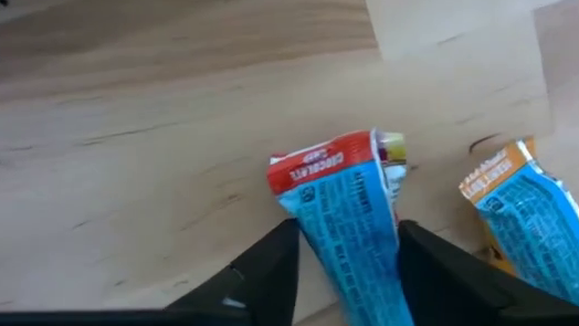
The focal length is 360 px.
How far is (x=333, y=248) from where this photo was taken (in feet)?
0.327

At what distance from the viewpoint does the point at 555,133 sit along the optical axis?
0.121 meters

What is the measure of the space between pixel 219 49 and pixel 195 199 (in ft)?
0.155

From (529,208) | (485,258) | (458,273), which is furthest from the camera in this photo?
(485,258)

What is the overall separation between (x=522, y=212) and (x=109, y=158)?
0.415 feet

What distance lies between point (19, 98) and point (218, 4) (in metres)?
0.063

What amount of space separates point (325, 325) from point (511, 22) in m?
0.122

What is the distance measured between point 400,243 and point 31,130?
11.2 cm

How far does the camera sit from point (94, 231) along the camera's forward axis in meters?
0.117

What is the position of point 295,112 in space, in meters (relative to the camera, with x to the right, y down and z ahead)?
(0.002, -0.016, 0.114)

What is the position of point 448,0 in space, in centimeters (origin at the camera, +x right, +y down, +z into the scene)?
(5.1, -5.2, 11.1)

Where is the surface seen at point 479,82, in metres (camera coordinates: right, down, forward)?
(0.064, -0.027, 0.116)

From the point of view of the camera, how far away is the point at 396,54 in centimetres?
11.3

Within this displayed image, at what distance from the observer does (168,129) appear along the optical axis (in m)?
0.113

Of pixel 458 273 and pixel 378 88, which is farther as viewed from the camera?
pixel 378 88

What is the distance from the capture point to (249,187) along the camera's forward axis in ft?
0.385

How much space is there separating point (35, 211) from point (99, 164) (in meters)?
0.025

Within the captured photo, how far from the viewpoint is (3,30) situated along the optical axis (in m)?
0.105

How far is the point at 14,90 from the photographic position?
0.108m

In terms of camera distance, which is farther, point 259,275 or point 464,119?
point 464,119

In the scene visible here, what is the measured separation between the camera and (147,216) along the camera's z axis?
0.117 metres

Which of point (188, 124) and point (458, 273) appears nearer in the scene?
point (458, 273)

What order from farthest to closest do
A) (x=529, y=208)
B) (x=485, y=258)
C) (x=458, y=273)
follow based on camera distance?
(x=485, y=258), (x=529, y=208), (x=458, y=273)
